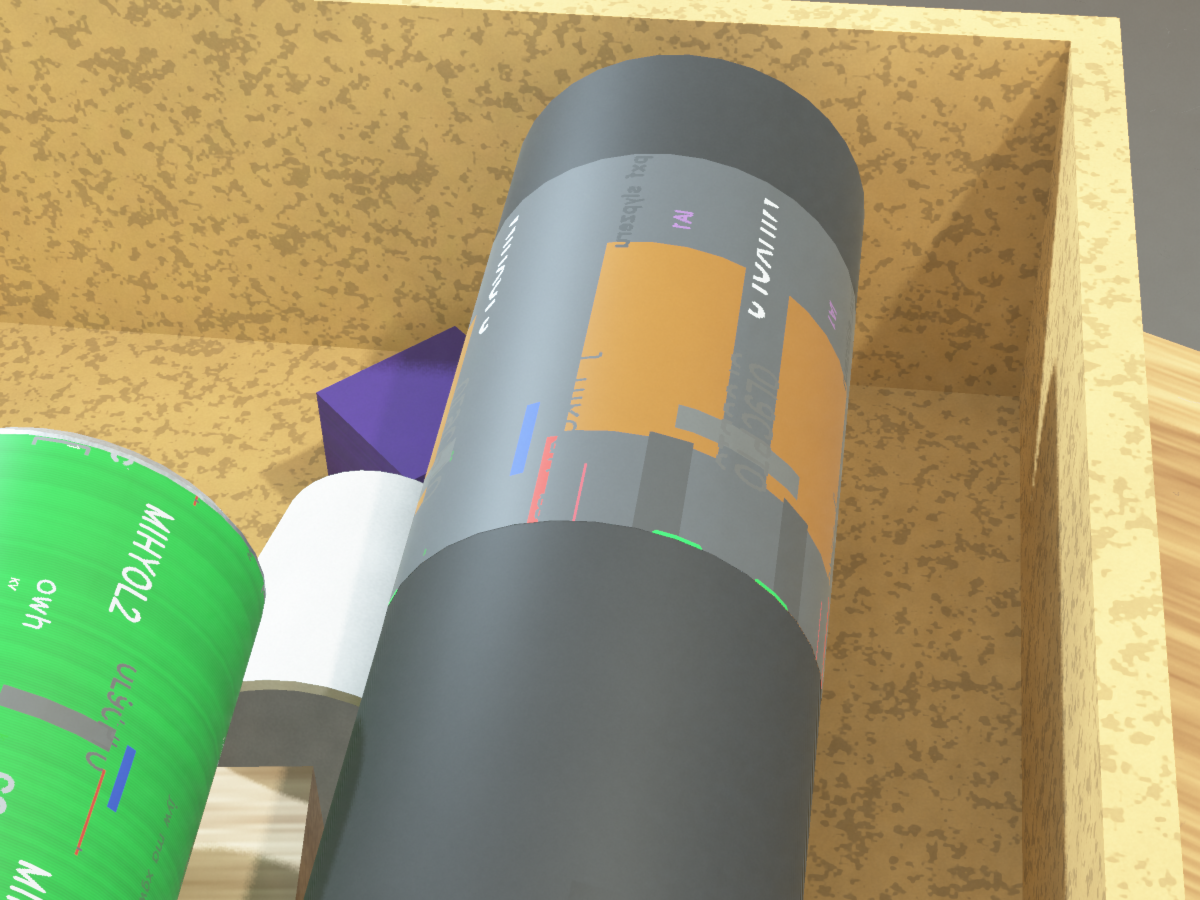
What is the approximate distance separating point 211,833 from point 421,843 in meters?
0.101

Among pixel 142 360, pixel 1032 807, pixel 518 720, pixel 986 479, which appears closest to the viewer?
pixel 518 720

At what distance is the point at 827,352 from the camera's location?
458mm

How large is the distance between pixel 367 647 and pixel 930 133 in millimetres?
211

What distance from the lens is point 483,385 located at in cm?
43.6

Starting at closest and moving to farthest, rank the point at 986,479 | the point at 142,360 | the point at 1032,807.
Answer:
the point at 1032,807 < the point at 986,479 < the point at 142,360

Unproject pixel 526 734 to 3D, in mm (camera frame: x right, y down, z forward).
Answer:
(-12, 48, 355)

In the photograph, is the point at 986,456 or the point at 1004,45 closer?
the point at 1004,45

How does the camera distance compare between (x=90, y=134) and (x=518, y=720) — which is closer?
(x=518, y=720)

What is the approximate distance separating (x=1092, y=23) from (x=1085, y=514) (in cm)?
17.5

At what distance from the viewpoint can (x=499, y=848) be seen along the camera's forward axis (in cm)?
33.9

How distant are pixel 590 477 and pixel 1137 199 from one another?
1883mm

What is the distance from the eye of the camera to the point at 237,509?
1.904 feet

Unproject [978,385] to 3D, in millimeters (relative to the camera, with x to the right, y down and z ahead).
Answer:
(108, -18, 607)

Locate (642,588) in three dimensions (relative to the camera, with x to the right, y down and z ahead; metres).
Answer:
(0.008, 0.025, 0.380)

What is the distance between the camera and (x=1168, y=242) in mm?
2124

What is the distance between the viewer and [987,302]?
1.925 feet

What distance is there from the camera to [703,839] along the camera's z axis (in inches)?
13.79

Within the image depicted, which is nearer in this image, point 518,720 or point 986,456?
point 518,720

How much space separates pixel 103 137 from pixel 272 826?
0.788ft

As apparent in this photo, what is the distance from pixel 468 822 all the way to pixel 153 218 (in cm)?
31.2

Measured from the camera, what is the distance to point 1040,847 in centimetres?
44.8

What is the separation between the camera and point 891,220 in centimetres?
57.3
